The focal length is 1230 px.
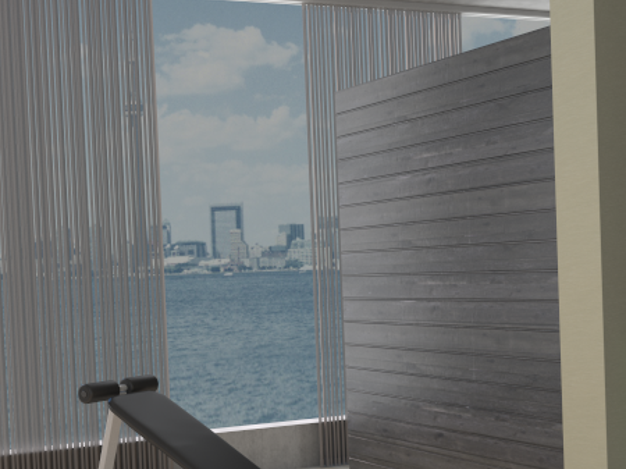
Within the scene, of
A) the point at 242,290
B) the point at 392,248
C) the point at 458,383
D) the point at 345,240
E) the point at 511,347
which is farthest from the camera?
the point at 242,290

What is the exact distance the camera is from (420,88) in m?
6.05

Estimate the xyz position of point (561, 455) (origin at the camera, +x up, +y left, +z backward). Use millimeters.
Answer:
(-926, -1040, -5119)

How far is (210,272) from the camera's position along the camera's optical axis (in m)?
36.2

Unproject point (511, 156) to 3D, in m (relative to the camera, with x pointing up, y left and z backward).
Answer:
(0.34, -0.86, -5.41)

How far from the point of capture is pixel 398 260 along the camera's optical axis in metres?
6.27

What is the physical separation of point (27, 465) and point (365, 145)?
246 centimetres

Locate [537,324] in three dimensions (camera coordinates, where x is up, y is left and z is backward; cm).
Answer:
(-39, -96, -525)

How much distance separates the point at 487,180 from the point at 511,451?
1.22 metres

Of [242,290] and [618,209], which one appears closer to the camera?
[618,209]

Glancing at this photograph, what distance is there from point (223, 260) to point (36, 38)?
29.7m

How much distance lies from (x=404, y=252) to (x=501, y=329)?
89 cm

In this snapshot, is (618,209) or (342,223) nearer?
(618,209)

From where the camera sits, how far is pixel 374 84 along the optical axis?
21.2 feet

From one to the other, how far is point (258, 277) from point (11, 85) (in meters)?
29.7

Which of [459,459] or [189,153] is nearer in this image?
[459,459]

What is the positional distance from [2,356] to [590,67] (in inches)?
153

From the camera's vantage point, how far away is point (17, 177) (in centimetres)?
653

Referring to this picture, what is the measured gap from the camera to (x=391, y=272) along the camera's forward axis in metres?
6.34

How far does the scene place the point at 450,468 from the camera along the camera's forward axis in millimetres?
5880

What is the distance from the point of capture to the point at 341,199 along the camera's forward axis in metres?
6.80

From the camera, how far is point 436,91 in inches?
233

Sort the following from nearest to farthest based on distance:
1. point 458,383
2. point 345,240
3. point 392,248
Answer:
point 458,383 < point 392,248 < point 345,240
